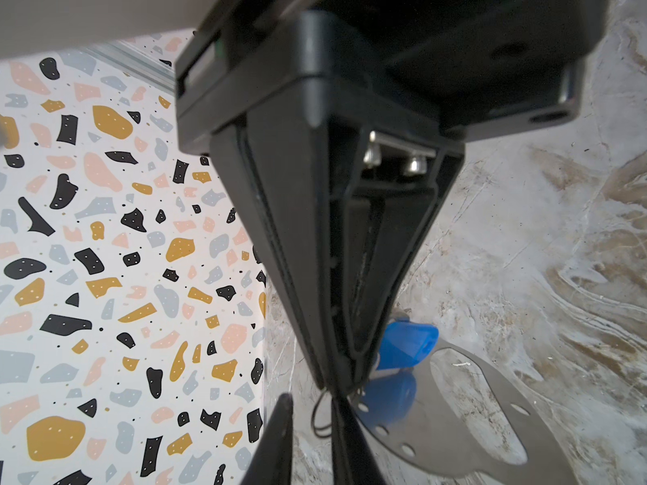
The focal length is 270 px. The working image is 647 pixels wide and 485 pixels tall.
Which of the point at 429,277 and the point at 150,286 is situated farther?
the point at 150,286

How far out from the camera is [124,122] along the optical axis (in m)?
0.53

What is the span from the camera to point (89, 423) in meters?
0.39

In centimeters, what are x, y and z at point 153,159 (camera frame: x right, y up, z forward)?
(-35.1, 15.8, 54.6)

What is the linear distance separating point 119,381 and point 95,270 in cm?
18.0

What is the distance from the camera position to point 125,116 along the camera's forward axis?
53.1 centimetres

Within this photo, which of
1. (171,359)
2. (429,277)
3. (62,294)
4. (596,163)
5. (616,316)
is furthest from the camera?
(171,359)

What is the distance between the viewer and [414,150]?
6.9 cm

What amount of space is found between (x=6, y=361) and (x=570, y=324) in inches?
26.51

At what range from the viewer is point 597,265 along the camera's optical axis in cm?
24.1

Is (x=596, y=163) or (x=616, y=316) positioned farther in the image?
(x=596, y=163)

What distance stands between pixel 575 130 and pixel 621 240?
0.10m

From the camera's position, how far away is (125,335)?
0.45 metres

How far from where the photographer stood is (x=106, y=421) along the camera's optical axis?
0.40 metres

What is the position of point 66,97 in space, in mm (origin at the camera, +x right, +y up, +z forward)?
(-459, 242, 471)

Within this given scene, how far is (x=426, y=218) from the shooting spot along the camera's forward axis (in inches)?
3.42

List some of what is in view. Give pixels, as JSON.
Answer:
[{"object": "blue tag", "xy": [408, 344]}, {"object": "keyring", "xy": [473, 423]}]

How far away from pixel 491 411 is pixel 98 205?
2.094 feet
